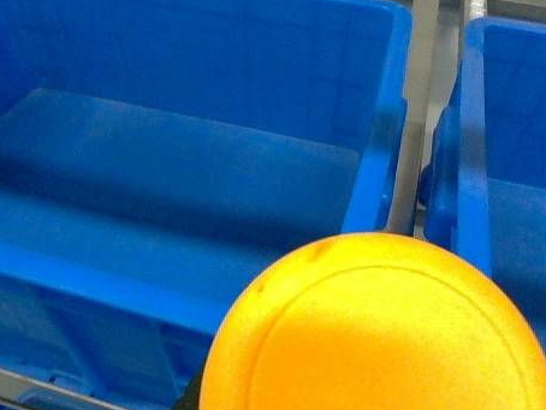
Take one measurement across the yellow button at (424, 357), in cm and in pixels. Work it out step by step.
Physical size ≈ 5.0 cm
Endpoints: (207, 357), (545, 357)
Size in the image = 545 - 207 = 338 px
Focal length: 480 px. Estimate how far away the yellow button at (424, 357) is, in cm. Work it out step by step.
Distance = focal length * physical size / size in the image = 480 * 5.0 / 338 = 7.1 cm
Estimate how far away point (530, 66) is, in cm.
39.7
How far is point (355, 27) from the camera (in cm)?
40.7
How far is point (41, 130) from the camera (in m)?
0.515
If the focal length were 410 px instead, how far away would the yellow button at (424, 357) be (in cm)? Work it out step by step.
Distance = focal length * physical size / size in the image = 410 * 5.0 / 338 = 6.1 cm
